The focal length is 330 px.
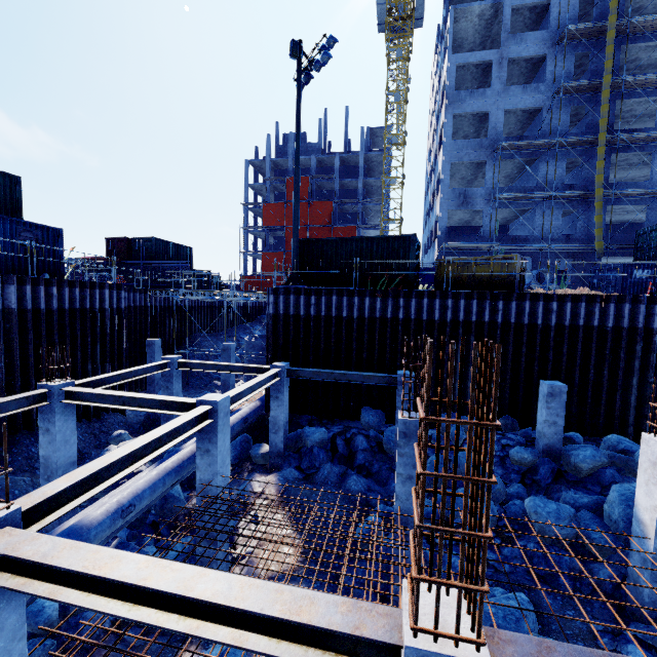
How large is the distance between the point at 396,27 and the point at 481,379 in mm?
51299

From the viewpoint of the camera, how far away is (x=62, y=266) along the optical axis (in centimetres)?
1638

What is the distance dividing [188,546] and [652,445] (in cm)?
1164

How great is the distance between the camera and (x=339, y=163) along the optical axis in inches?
2136

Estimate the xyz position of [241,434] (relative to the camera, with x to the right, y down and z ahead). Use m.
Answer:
(-4.34, 5.31, 16.42)

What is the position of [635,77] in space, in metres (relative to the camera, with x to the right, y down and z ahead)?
(22.23, -18.15, 23.75)

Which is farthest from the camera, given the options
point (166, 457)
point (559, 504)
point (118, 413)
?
point (118, 413)

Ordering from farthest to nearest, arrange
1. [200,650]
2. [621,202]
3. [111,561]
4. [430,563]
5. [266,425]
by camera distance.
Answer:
[621,202] → [266,425] → [200,650] → [111,561] → [430,563]

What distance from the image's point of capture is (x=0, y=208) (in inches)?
624

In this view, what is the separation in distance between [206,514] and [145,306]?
20469 millimetres

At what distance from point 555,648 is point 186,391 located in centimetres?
2553

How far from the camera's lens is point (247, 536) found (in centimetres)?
628

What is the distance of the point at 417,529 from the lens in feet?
8.42

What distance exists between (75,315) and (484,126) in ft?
116

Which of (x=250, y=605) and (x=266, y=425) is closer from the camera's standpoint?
(x=250, y=605)

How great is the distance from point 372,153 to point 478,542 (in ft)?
193

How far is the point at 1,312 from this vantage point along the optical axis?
11.9 m

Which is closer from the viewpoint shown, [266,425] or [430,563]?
[430,563]

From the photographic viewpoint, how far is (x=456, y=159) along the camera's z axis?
2808cm

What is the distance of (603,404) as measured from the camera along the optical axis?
13.1 metres

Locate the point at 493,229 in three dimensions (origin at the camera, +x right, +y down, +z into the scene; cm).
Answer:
(1397, -840, 2786)

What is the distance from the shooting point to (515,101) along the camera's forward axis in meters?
26.9

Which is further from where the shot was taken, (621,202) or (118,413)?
(621,202)
